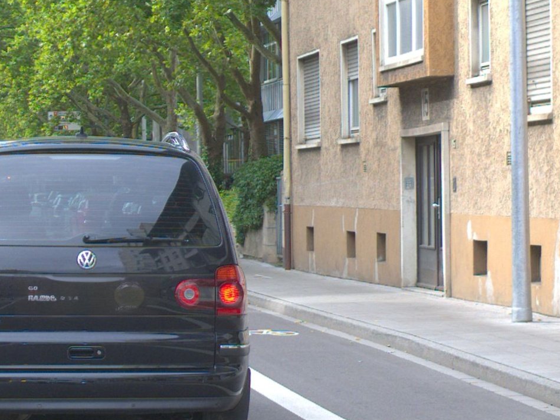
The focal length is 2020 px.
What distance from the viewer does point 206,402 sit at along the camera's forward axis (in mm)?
9578

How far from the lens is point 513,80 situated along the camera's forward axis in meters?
22.0

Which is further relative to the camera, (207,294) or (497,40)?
(497,40)

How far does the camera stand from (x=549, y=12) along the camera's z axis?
2093cm

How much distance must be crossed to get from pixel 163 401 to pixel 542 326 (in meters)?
9.74

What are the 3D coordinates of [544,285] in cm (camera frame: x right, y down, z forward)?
(250, 71, 1915)

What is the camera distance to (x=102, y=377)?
9467 millimetres

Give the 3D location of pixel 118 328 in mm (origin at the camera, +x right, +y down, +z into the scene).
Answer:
(-759, 556, 9504)

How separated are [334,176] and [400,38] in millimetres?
6010

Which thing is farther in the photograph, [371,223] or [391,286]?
[371,223]

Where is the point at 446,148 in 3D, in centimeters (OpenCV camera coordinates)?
(209, -76, 2543)

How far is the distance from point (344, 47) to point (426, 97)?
5264 millimetres

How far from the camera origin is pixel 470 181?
933 inches

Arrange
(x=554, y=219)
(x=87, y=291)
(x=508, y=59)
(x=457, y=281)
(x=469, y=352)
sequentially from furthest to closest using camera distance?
(x=457, y=281) > (x=508, y=59) > (x=554, y=219) > (x=469, y=352) > (x=87, y=291)

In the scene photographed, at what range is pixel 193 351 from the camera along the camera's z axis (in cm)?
961

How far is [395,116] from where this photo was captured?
1080 inches

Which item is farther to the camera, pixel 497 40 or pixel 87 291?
pixel 497 40

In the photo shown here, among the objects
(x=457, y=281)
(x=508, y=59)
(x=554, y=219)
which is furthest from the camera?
(x=457, y=281)

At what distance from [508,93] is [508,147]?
580mm

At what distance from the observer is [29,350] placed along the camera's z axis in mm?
9514

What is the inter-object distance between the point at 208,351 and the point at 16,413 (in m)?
0.95

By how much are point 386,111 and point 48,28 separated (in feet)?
147

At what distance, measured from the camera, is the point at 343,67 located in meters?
30.8
